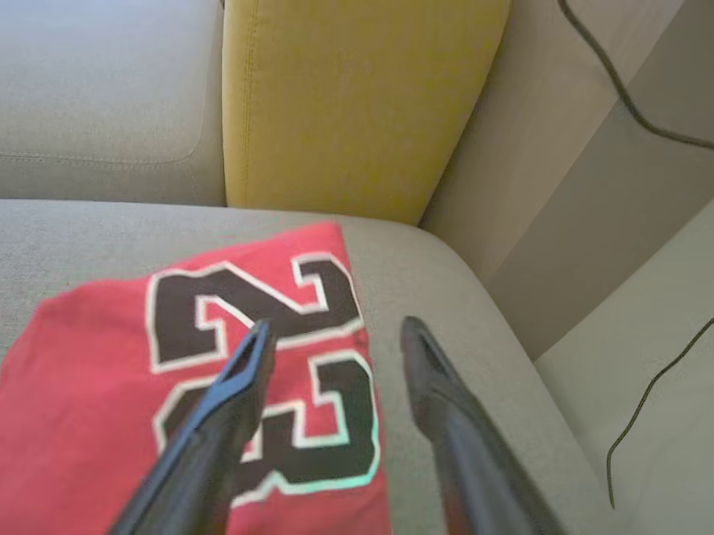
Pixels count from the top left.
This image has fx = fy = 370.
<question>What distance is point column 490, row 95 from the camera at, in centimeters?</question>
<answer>Approximately 47.2 cm.</answer>
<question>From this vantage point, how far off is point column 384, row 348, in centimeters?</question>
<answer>Approximately 29.5 cm.</answer>
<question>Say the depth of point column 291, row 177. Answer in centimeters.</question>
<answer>Approximately 49.1 cm.</answer>
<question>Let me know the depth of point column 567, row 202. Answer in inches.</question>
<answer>Approximately 16.0 in.</answer>
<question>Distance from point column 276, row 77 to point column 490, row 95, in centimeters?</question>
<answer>Approximately 25.8 cm.</answer>
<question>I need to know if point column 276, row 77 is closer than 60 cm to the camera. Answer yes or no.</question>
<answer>Yes.</answer>
